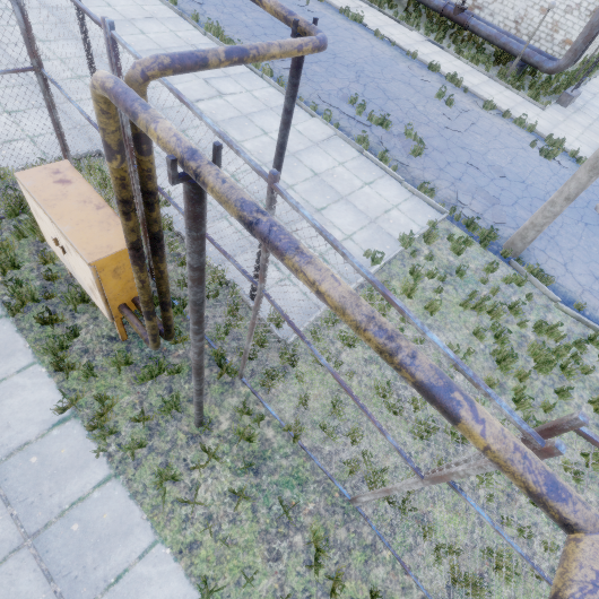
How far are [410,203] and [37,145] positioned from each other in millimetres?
8776

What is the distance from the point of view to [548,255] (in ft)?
31.4

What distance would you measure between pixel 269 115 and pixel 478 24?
15607mm

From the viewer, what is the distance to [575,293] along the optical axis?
8916 millimetres

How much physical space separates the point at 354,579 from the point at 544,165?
14.4 metres

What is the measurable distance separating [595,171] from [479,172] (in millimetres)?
4624

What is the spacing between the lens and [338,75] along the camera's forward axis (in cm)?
1313

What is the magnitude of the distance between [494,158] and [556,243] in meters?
4.01

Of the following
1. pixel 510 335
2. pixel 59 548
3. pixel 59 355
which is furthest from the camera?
pixel 510 335

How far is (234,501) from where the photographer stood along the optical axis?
16.5ft

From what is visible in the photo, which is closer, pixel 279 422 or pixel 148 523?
pixel 148 523

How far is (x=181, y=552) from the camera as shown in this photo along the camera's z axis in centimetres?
465

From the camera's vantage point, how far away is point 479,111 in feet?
46.6

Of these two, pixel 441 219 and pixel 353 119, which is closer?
pixel 441 219

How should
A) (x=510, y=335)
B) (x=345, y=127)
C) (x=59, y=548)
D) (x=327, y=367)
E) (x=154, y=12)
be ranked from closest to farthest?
(x=327, y=367) → (x=59, y=548) → (x=510, y=335) → (x=345, y=127) → (x=154, y=12)

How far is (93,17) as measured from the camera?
11.5ft

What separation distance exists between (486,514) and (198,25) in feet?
51.9

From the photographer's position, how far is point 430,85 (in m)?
14.6

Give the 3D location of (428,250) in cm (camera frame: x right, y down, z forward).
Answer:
(321, -124, 865)

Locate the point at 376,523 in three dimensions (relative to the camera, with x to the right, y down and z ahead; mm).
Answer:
(1062, 2988, 4980)

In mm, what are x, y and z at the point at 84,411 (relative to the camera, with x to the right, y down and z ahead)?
(-2928, 1517, 5275)

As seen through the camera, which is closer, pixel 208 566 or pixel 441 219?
pixel 208 566

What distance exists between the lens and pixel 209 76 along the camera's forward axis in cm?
1102
